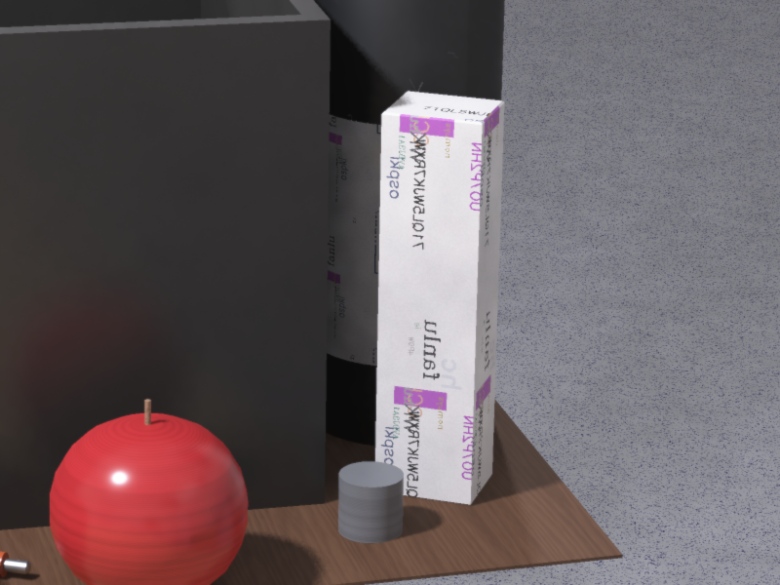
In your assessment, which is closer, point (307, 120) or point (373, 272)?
point (307, 120)

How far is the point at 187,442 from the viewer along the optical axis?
1165 mm

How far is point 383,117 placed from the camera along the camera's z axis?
48.72 inches

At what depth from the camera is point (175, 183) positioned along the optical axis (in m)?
1.218

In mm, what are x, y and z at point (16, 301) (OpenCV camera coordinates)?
(-157, 4, 1219)

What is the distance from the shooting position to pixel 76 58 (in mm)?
1190

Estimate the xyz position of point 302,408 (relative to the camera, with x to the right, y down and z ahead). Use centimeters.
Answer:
(-3.8, 5.0, 126.7)

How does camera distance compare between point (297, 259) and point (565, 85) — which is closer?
point (297, 259)

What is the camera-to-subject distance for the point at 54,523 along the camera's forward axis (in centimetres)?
117.1

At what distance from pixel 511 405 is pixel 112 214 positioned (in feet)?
8.051

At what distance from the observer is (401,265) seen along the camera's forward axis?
125.7 centimetres

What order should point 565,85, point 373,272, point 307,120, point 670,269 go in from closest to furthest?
point 307,120
point 373,272
point 670,269
point 565,85

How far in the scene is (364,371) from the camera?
133.6 centimetres

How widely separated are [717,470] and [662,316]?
0.526m

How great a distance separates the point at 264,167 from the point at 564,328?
270.4 centimetres

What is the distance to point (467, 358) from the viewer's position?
1262 mm

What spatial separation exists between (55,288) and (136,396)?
62mm
